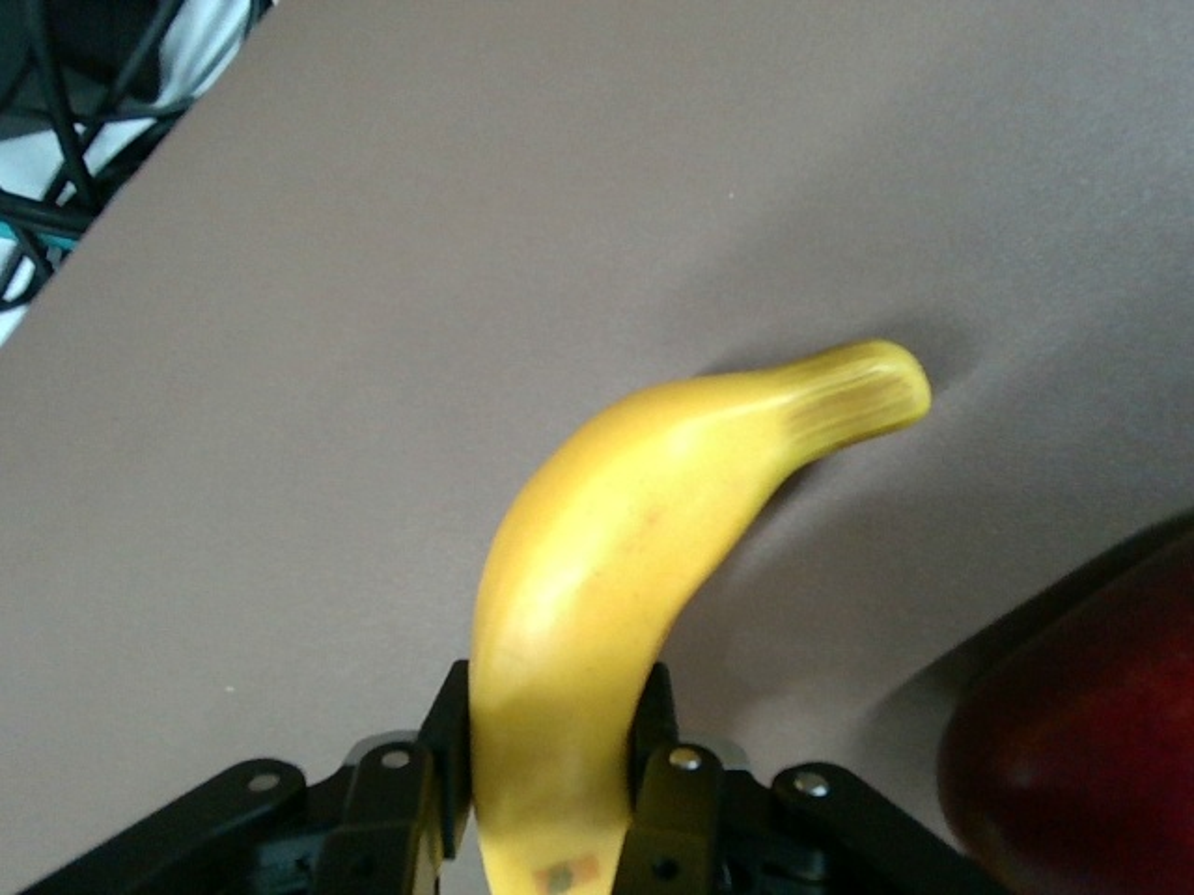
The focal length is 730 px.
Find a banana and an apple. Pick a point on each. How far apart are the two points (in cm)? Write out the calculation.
Banana: at (620, 526), depth ≈ 12.7 cm
Apple: at (1068, 746), depth ≈ 11.0 cm
Offset across the image ≈ 7.5 cm
Depth offset = 12.7 − 11.0 = 1.7 cm
Total distance = √(offset across the image² + depth offset²) = √(7.5² + 1.7²) = 7.7 cm
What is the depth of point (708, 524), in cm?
13.1
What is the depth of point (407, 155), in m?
0.194
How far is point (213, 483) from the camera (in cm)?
21.7
